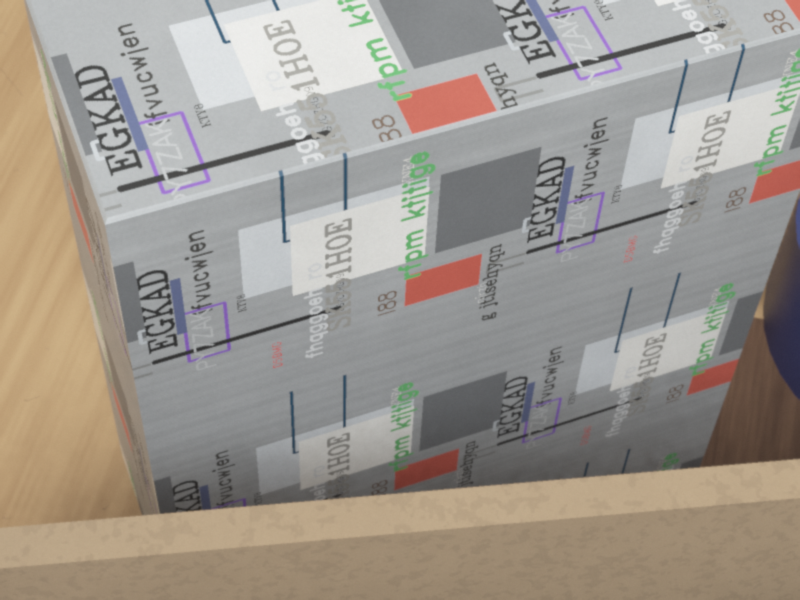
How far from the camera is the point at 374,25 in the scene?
0.343 m

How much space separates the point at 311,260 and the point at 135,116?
0.047m

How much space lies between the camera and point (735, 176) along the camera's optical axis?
15.04 inches

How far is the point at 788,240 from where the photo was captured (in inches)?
20.28

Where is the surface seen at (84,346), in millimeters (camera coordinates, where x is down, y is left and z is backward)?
(15, 99, -531)

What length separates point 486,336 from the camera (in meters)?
0.398

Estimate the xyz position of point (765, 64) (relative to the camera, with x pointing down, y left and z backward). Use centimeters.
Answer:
(-4.9, -7.6, -35.1)

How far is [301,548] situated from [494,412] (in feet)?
0.427

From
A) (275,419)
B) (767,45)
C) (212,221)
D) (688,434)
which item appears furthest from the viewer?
(688,434)

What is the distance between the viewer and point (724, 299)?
428mm

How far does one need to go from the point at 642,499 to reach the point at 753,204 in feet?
0.352

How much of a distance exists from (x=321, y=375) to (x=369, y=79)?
80 mm

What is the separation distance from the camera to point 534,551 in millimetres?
321

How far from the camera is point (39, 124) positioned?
1.911 ft

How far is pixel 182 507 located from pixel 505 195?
119 millimetres

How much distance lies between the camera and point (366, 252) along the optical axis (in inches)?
13.87

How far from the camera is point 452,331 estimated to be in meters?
0.391

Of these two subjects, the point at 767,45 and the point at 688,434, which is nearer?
the point at 767,45

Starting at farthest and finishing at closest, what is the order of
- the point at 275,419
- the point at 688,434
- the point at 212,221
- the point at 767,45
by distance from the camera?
the point at 688,434
the point at 275,419
the point at 767,45
the point at 212,221

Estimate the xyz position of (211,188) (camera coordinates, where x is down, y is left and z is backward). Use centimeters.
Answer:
(-2.1, 3.6, -31.8)

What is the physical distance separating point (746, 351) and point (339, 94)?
245 mm

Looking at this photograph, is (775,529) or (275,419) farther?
(275,419)
